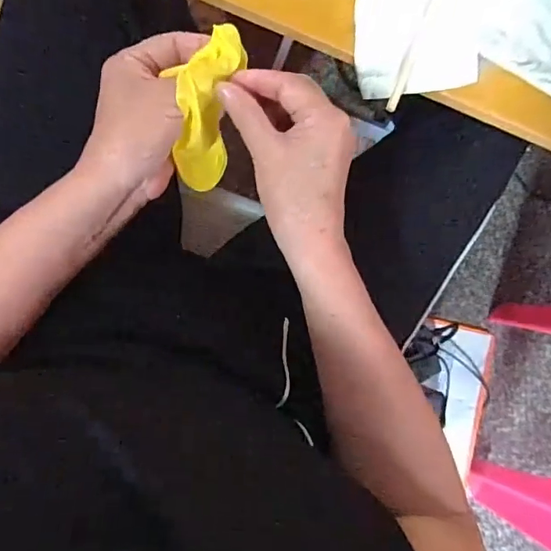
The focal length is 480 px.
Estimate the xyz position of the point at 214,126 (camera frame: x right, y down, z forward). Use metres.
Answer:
(-0.046, -0.109, 0.344)

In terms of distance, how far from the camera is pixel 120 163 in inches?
11.44

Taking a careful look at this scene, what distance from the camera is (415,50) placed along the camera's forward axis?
16.07 inches

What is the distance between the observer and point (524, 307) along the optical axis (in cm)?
98.6

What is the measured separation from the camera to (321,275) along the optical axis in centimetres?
31.2

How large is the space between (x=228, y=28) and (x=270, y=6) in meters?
0.135

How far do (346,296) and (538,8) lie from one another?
1.080ft

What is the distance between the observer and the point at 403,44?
16.02 inches

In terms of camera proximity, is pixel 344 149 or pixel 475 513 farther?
pixel 475 513

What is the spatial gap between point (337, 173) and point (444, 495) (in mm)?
223

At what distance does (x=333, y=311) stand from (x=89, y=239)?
0.165m

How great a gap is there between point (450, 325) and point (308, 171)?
1.708ft

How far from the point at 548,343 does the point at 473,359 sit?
1.075 feet

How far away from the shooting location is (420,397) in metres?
0.350

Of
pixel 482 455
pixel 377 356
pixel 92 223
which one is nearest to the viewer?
pixel 92 223

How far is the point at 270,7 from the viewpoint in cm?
41.1

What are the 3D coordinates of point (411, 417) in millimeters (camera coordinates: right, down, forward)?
(90, 96, 336)

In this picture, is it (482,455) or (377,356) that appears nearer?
(377,356)

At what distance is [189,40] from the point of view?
1.031 ft

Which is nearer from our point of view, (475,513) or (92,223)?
(92,223)

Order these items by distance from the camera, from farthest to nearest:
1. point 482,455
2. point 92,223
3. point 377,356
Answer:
point 482,455, point 377,356, point 92,223

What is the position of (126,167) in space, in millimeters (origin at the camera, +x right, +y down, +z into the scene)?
(-94, -68, 293)

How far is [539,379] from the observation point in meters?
0.982
